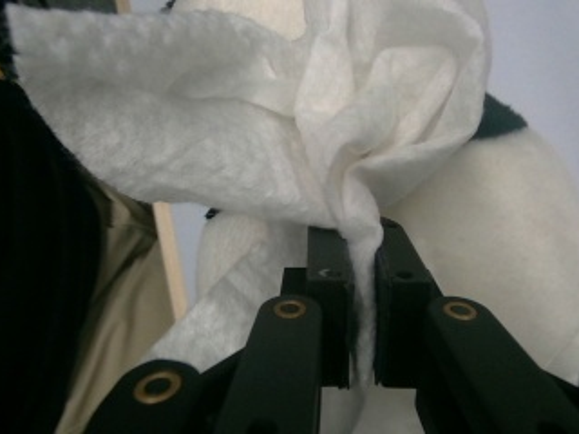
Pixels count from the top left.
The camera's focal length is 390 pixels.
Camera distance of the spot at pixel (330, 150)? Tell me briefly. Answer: I'd say 4.0 inches.
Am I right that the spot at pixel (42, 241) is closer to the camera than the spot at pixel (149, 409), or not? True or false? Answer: False
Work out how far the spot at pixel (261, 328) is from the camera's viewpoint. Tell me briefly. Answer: 2.6 inches, roughly.
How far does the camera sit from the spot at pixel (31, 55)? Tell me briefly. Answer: Roughly 3.6 inches.
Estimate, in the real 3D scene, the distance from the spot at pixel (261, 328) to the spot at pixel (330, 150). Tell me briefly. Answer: 2.1 inches
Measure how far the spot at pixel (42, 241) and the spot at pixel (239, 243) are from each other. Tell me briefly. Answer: About 9.1 inches.
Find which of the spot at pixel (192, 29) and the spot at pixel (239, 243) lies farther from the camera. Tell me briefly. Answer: That would be the spot at pixel (239, 243).
